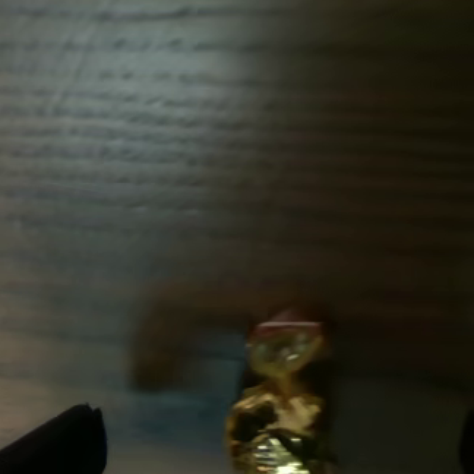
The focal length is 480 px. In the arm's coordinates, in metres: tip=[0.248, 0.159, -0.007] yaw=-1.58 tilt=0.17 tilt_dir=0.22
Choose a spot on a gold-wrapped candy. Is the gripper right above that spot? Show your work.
Gold-wrapped candy: pixel (286, 420)
Going straight down, the gripper lands at: (290, 410)
Gap right in the picture ≈ 0.000 m
Gap up in the picture ≈ 0.001 m
Picture right, in the arm's axes = (cos(yaw), sin(yaw)) = (cos(-1.58), sin(-1.58)) = (-0.009, -1.000)
Picture up, in the arm's axes = (-sin(yaw), cos(yaw)) = (1.000, -0.009)
Move = gap right · picture right + gap up · picture up = 0.000 · (-0.009, -1.000) + 0.001 · (1.000, -0.009) = (0.001, 0.000) m
Goal = tip + move = (0.248, 0.159) + (0.001, 0.000) = (0.249, 0.159) m
Distance to move = √(0.001² + 0.000²) = 0.001 m
Lined up (within 0.02 m)? 0.001 < 0.02, so yes
